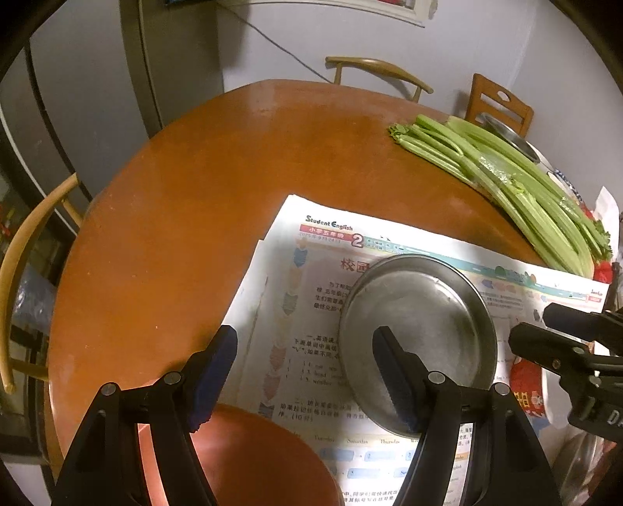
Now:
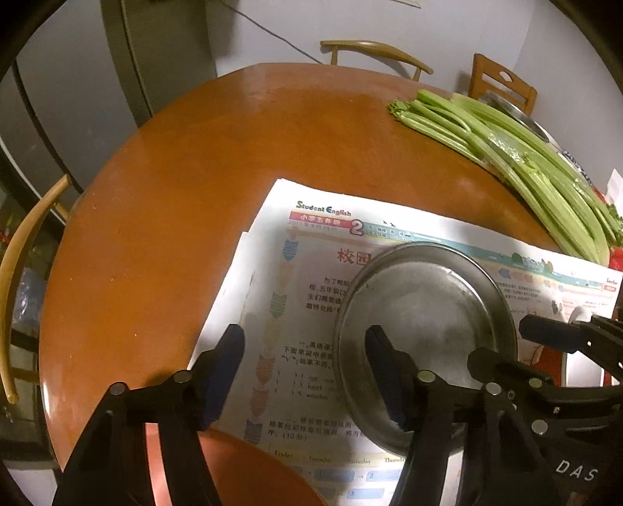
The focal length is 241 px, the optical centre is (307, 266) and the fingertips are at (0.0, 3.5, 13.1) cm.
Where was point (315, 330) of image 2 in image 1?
[321, 326]
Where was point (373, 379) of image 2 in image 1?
[379, 373]
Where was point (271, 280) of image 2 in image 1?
[283, 283]
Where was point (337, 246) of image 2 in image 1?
[340, 256]
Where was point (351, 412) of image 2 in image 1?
[354, 398]
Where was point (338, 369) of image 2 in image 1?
[341, 360]
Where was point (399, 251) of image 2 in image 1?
[393, 262]
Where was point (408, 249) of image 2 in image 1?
[401, 260]
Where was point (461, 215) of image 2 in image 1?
[450, 231]
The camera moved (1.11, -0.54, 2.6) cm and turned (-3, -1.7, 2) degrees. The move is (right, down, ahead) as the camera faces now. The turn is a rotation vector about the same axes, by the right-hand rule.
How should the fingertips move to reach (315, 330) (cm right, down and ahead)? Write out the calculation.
Same point in image 1: (321, 326)
Lens distortion: small
With the camera's turn undone = (321, 326) rotated by (3, 1.7, -2) degrees = (330, 312)
Parallax in y = 312 - 330 = -18 px
Pixels from centre = 312 - 266 = 46 px
Depth = (focal length * move down - pixels from centre * move ahead) / parallax = (241 * (-0.54) - 46 * 2.6) / (-18) = (-130.14 - 119.6) / (-18) = -249.74 / (-18) = 13.9 cm
Right of the camera = (x - centre x) * depth / focal length = (315 - 307) * 13.9 / 241 = 0.5 cm
Down from the camera = (y - centre y) * depth / focal length = (330 - 266) * 13.9 / 241 = 3.7 cm
Offset = (right, down, depth) - fingertips = (0.5, 3.7, 13.9) - (0.0, 3.5, 13.1) = (0.5, 0.2, 0.8) cm
If I closed now, would that point be between the fingertips? maybe
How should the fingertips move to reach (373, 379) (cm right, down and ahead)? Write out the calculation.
Same point in image 1: (379, 373)
Lens distortion: too large to triangulate
Depth: about 12.6 cm
Right of the camera: about 3.9 cm
Down from the camera: about 6.6 cm
Offset = (right, down, depth) - fingertips = (3.9, 6.6, 12.6) - (0.0, 3.5, 13.1) = (3.9, 3.1, -0.5) cm
If I closed now, would that point be between the fingertips? no
